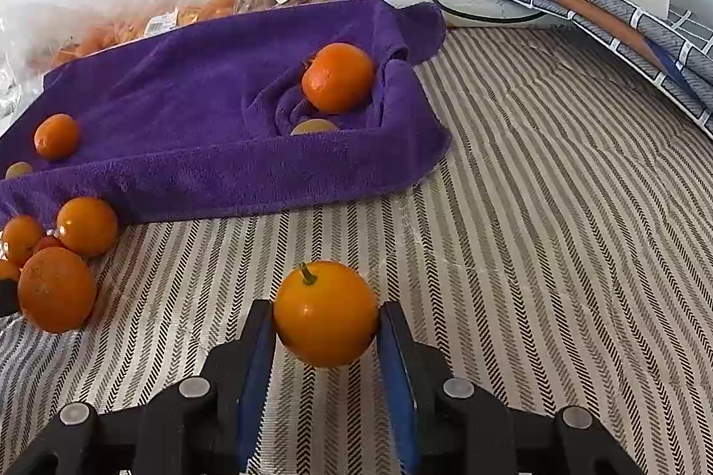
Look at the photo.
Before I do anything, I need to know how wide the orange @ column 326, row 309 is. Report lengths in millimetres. 30 mm
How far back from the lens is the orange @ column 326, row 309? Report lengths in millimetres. 104 mm
